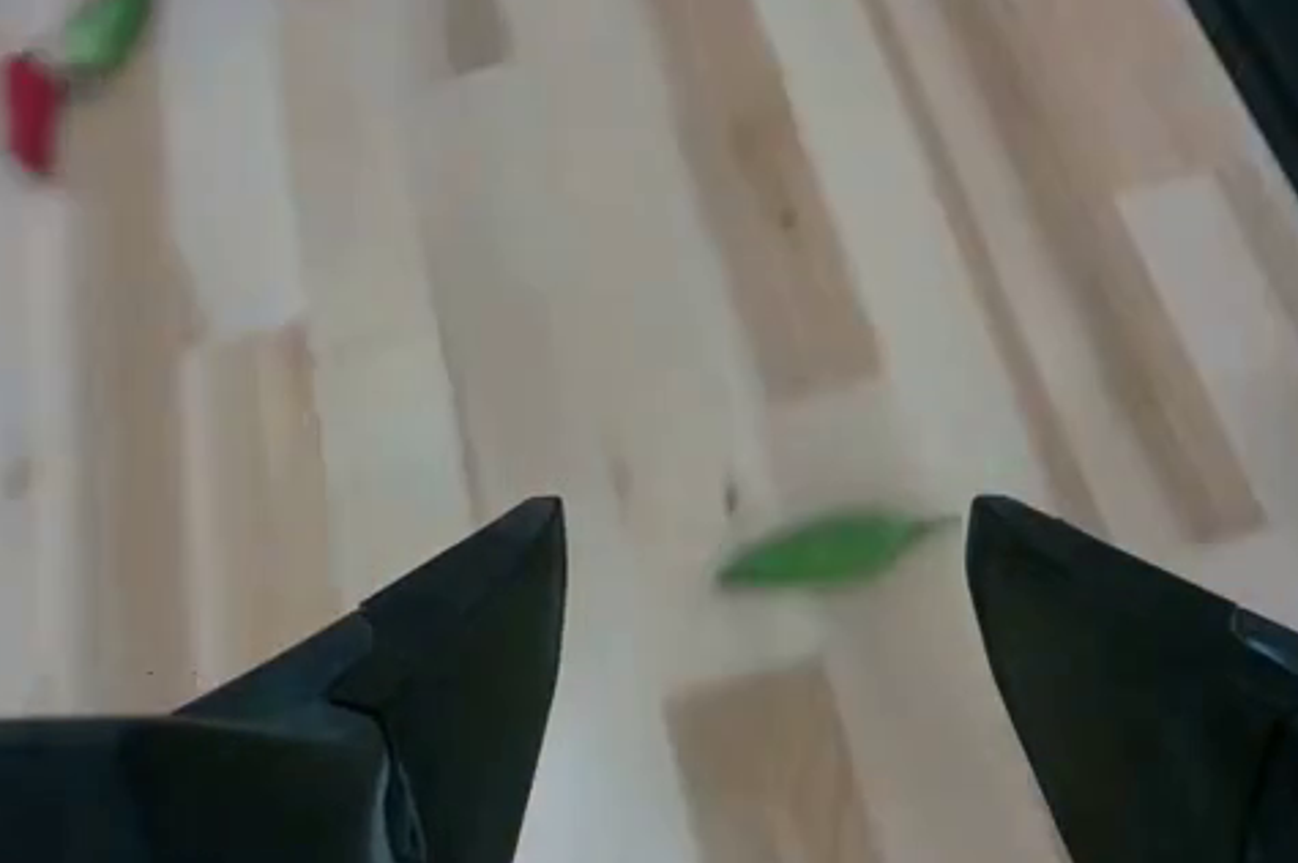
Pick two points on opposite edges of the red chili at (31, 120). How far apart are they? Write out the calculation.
True size: about 4.5 cm
Endpoints: (31, 55), (31, 173)
Apparent size = 173 - 55 = 118 px
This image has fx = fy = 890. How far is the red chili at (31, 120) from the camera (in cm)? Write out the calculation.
Depth = focal length * true size / apparent size = 890 * 4.5 / 118 = 33.9 cm
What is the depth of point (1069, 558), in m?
0.086
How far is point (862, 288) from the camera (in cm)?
27.8
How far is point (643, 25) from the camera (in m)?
0.318
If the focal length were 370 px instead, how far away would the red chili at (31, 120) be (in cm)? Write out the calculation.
Depth = focal length * true size / apparent size = 370 * 4.5 / 118 = 14.1 cm
